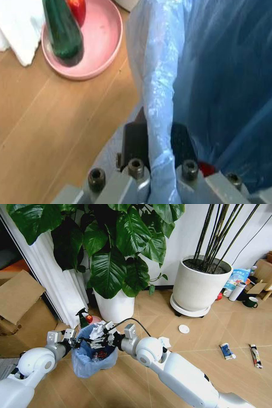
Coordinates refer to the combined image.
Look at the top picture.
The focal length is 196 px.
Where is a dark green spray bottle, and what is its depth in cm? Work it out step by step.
Position in the image: (61, 23)
Opposite edges: (45, 21), (72, 15)
Apparent span = sqrt((72 - 45)^2 + (21 - 15)^2) = 28 px
True span: about 5.9 cm
Distance from the camera = focal length * true span / apparent span = 196 * 5.9 / 28 = 41.3 cm
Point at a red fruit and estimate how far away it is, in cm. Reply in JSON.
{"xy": [75, 3], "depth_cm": 48.0}
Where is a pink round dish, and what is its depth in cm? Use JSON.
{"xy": [93, 39], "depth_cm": 53.1}
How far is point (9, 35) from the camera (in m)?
0.430
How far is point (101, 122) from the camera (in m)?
0.458
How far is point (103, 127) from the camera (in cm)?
45.6
